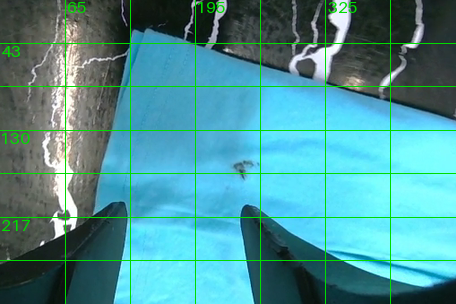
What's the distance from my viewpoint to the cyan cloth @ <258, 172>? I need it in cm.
18.0 cm.
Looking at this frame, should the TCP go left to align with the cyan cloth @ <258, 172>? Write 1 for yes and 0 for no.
0
